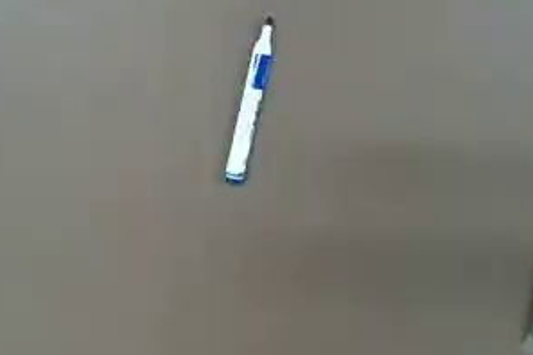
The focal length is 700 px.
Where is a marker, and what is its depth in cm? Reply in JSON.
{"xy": [250, 104], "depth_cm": 55.6}
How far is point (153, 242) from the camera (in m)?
0.578
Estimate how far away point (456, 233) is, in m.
0.583
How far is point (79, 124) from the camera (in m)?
0.566
